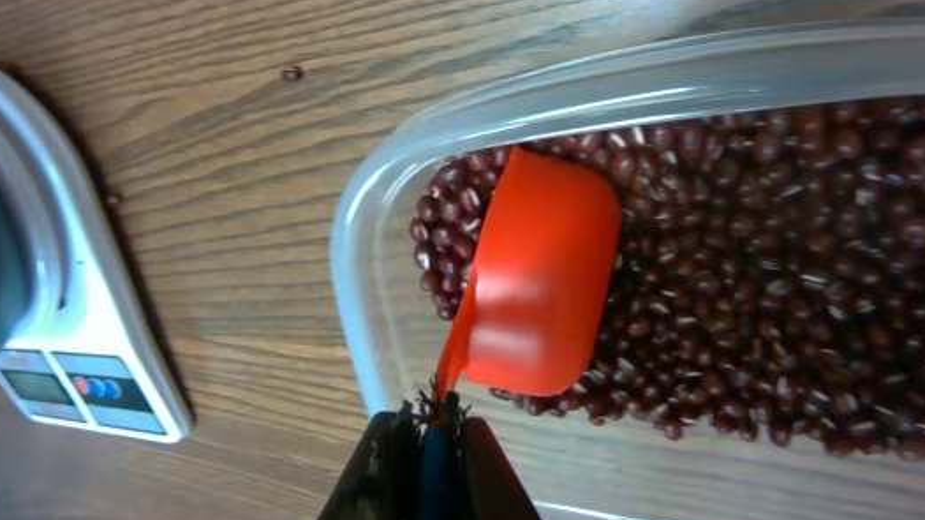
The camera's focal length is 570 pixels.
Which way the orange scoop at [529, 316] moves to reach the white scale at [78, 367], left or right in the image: left.
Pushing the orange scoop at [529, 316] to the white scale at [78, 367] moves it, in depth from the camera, farther
